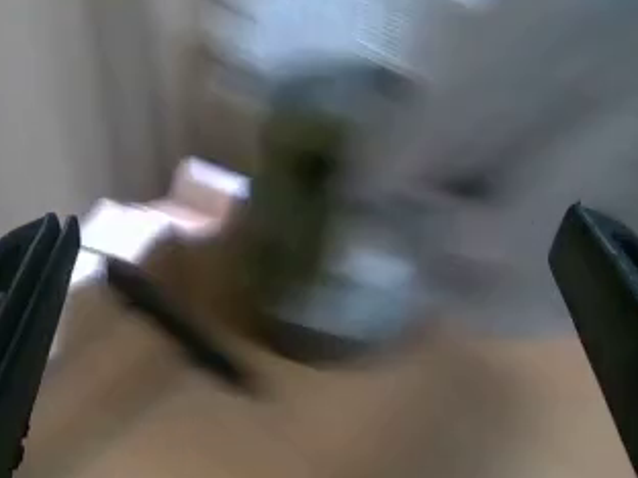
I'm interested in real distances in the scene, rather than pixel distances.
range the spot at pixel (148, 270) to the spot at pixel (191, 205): 15.2 centimetres
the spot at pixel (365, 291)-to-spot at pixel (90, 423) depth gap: 14.1 centimetres
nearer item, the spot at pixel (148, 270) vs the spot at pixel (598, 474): the spot at pixel (598, 474)
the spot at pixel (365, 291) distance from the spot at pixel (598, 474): 45.7 centimetres
